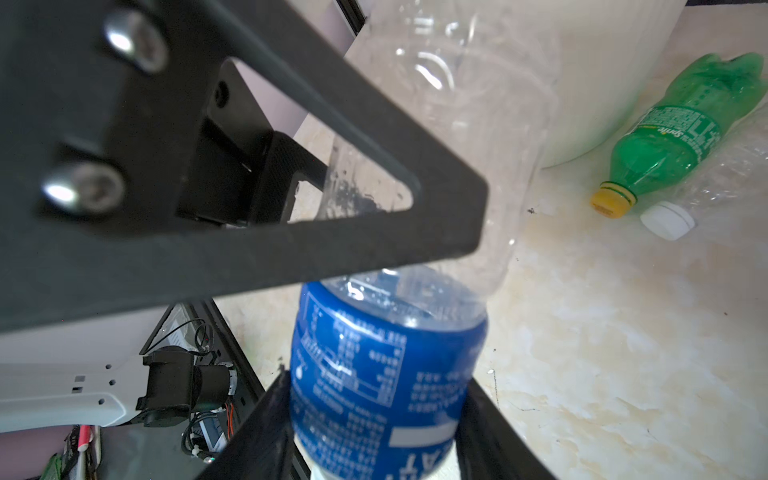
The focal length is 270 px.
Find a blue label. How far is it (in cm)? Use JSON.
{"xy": [382, 377], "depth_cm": 6.2}
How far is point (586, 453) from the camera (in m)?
0.235
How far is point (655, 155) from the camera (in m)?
0.243
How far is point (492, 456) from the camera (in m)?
0.061
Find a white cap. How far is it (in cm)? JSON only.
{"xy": [665, 219], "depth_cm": 24.0}
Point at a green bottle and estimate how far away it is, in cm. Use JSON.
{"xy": [662, 164], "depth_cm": 24.0}
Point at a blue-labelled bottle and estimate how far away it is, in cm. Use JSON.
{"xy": [390, 332], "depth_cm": 6.2}
